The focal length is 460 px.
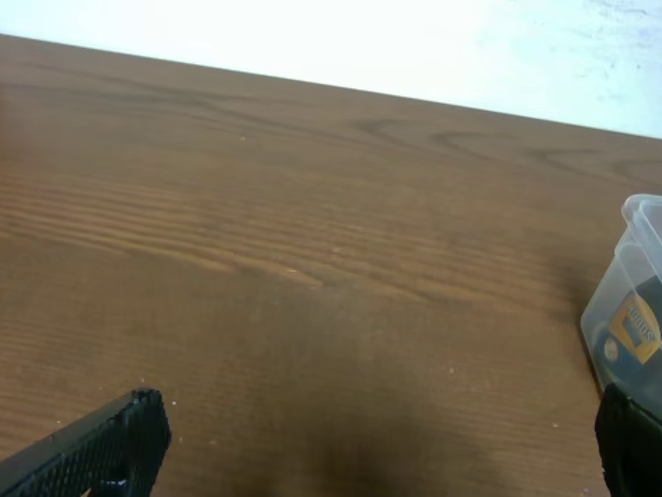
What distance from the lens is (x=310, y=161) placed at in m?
0.443

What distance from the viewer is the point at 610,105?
1.763 feet

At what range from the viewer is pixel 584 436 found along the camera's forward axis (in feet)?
0.800

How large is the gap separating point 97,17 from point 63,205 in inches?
13.41

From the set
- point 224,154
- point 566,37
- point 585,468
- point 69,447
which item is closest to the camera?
point 69,447

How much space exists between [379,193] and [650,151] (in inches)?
14.70

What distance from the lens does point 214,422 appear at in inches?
9.53

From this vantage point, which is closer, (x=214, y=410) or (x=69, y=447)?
(x=69, y=447)

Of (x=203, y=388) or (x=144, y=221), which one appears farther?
(x=144, y=221)

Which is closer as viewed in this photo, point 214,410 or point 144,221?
point 214,410

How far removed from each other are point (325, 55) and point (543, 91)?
0.901 ft

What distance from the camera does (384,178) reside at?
1.412ft

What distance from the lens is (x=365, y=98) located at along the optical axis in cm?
56.6

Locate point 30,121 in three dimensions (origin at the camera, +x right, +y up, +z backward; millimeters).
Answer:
(-288, 123, -462)

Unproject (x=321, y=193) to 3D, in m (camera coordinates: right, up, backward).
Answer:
(-0.008, 0.048, -0.403)

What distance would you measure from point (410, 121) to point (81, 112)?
0.349 m

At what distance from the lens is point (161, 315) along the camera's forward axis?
0.293m

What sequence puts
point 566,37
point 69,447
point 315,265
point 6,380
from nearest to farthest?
point 69,447
point 6,380
point 315,265
point 566,37

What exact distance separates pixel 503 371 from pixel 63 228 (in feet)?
1.060

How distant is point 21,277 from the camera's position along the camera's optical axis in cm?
30.9

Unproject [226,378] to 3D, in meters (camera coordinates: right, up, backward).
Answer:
(-0.058, -0.073, -0.262)

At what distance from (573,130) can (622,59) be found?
94 mm

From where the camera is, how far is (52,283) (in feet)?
1.009
